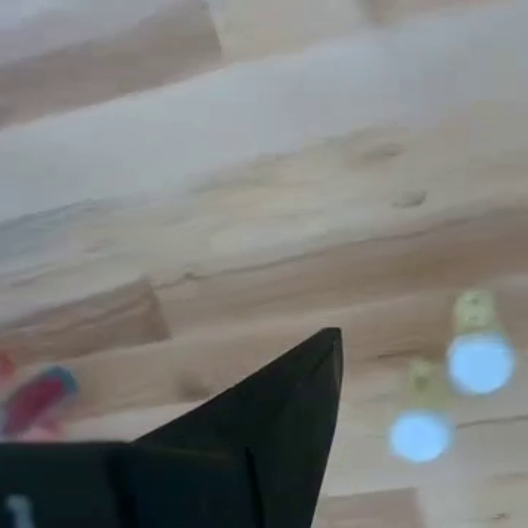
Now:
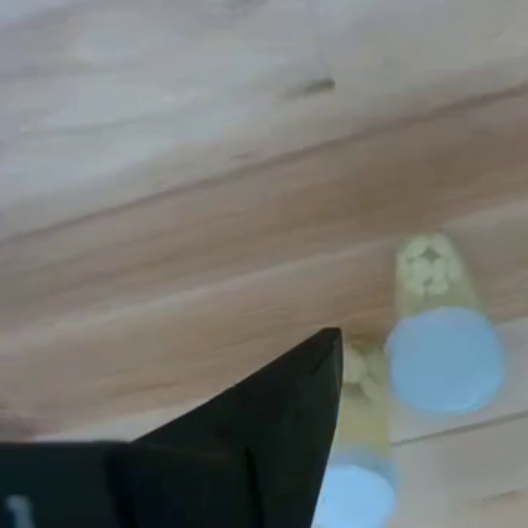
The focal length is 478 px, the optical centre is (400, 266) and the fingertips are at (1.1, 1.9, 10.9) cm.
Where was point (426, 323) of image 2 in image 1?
[470, 342]
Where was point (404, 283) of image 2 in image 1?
[459, 316]
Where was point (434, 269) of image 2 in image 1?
[479, 309]
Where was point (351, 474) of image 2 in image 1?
[420, 421]
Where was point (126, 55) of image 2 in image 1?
[311, 179]
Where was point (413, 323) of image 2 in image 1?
[462, 341]
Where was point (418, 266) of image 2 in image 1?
[469, 306]
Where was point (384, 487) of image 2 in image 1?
[440, 430]
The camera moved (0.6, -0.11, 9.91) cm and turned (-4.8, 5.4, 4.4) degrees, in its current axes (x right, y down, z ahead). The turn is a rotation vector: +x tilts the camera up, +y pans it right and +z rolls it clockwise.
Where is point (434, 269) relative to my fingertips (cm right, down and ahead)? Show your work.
In image 1: (479, 309)
Lens distortion: small
With the camera's turn undone = (479, 309) rotated by (4.8, -5.4, -4.4) degrees = (435, 264)
Shift in y = 264 - 269 = -5 px, too small to triangulate
Estimated depth ≈ 13.5 cm
Right of the camera = (x - centre x) * depth / focal length = (434 - 400) * 13.5 / 478 = 1.0 cm
Down from the camera = (y - centre y) * depth / focal length = (269 - 266) * 13.5 / 478 = 0.1 cm
Offset = (right, down, depth) - fingertips = (1.0, 0.1, 13.5) - (1.1, 1.9, 10.9) = (-0.1, -1.8, 2.6) cm
Is that point where the fingertips would close? no
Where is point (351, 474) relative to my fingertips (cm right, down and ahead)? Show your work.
In image 1: (420, 421)
Lens distortion: small
With the camera's turn undone = (420, 421) rotated by (4.8, -5.4, -4.4) degrees = (385, 378)
Shift in y = 378 - 474 = -96 px
Pixels from centre = 378 - 266 = 112 px
Depth = (focal length * move down - pixels from centre * move ahead) / shift = (478 * (-0.11) - 112 * 9.91) / (-96) = (-52.58 - 1109.92) / (-96) = -1162.5 / (-96) = 12.1 cm
Right of the camera = (x - centre x) * depth / focal length = (351 - 400) * 12.1 / 478 = -1.2 cm
Down from the camera = (y - centre y) * depth / focal length = (474 - 266) * 12.1 / 478 = 5.3 cm
Offset = (right, down, depth) - fingertips = (-1.2, 5.3, 12.1) - (1.1, 1.9, 10.9) = (-2.3, 3.4, 1.2) cm
Is that point where the fingertips would close? no
